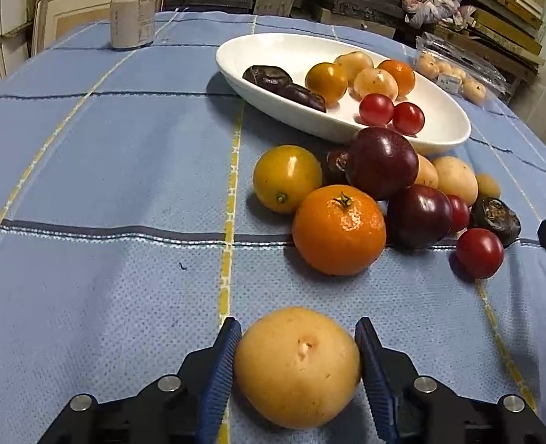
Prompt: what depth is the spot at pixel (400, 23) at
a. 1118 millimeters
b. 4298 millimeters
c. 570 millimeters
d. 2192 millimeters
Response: a

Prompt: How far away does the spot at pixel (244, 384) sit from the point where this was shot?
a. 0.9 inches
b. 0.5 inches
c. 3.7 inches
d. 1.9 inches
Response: c

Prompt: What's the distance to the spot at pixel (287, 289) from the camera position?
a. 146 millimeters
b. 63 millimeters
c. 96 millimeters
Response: a

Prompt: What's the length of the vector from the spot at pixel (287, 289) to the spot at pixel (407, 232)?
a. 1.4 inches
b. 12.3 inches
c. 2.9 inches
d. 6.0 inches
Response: c

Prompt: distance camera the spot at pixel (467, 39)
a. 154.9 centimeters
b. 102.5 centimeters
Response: b

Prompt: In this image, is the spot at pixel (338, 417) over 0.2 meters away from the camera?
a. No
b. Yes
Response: a

